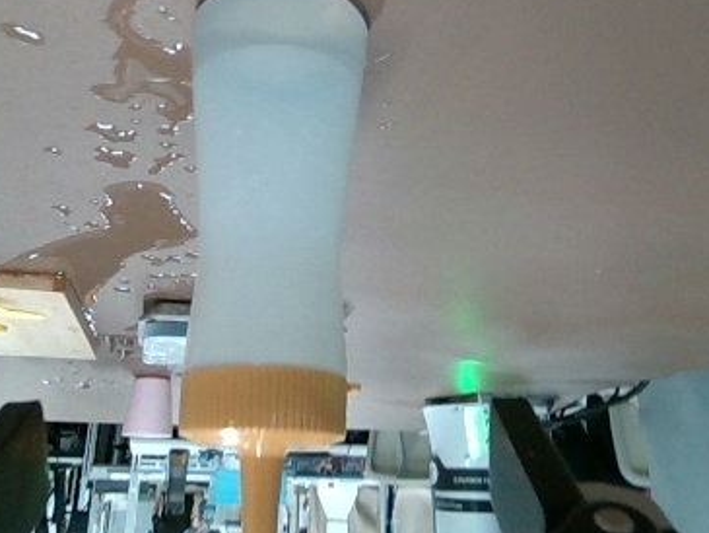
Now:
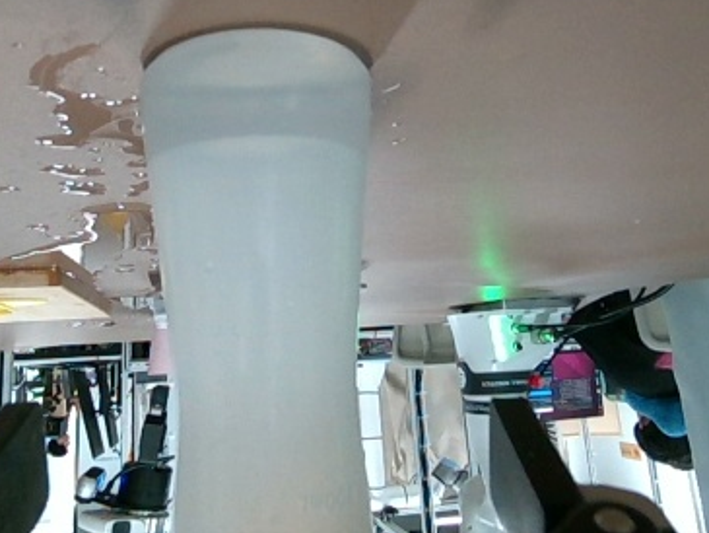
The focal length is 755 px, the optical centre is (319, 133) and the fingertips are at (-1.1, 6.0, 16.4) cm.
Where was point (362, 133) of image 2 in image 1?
[359, 69]
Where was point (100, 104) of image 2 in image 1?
[153, 49]
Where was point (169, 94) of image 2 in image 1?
[218, 22]
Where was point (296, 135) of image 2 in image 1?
[310, 52]
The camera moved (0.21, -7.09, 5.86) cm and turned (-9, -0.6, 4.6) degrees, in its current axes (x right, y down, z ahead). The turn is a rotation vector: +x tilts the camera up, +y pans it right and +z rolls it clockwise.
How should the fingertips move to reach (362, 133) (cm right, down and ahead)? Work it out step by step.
In image 1: (359, 69)
Lens distortion: small
Without the rotation = (359, 69) rotated by (9, 0.6, -4.6) degrees = (358, -56)
Shift in y = -56 - 133 = -189 px
Pixels from centre = -56 - 133 = -189 px
Depth = (focal length * move down - pixels from centre * move ahead) / shift = (755 * (-7.09) - (-189) * 5.86) / (-189) = (-5352.95 - (-1107.54)) / (-189) = -4245.41 / (-189) = 22.5 cm
Right of the camera = (x - centre x) * depth / focal length = (362 - 319) * 22.5 / 755 = 1.3 cm
Down from the camera = (y - centre y) * depth / focal length = (133 - 133) * 22.5 / 755 = 0.0 cm
Offset = (right, down, depth) - fingertips = (1.3, 0.0, 22.5) - (-1.1, 6.0, 16.4) = (2.4, -6.0, 6.1) cm
Between the fingers? no
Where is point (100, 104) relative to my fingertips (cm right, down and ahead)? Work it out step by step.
In image 1: (153, 49)
Lens distortion: small
Without the rotation = (153, 49) rotated by (9, 0.6, -4.6) degrees = (145, -60)
Shift in y = -60 - 104 = -164 px
Pixels from centre = -60 - 133 = -193 px
Depth = (focal length * move down - pixels from centre * move ahead) / shift = (755 * (-7.09) - (-193) * 5.86) / (-164) = (-5352.95 - (-1130.98)) / (-164) = -4221.97 / (-164) = 25.7 cm
Right of the camera = (x - centre x) * depth / focal length = (100 - 319) * 25.7 / 755 = -7.5 cm
Down from the camera = (y - centre y) * depth / focal length = (104 - 133) * 25.7 / 755 = -1.0 cm
Offset = (right, down, depth) - fingertips = (-7.5, -1.0, 25.7) - (-1.1, 6.0, 16.4) = (-6.4, -7.0, 9.3) cm
Between the fingers? no
